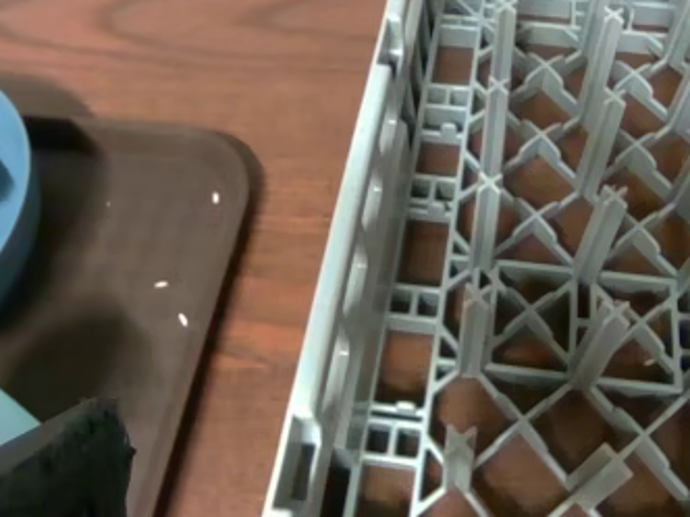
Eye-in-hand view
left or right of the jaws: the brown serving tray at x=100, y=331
Left.
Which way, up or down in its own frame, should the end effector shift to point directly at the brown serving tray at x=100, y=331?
Down.
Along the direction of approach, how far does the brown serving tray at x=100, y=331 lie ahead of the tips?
8.4 inches.
